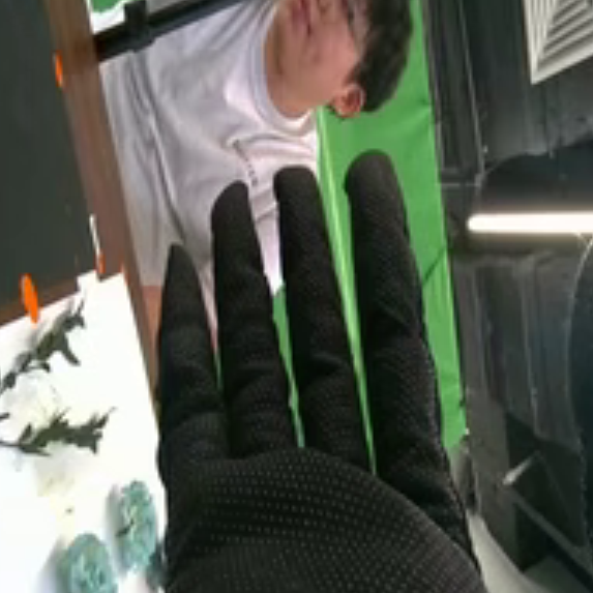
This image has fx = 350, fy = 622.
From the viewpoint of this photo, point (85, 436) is 28.5 cm away.
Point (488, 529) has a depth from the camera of 347.1 cm.
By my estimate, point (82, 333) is 31.3 cm from the camera.
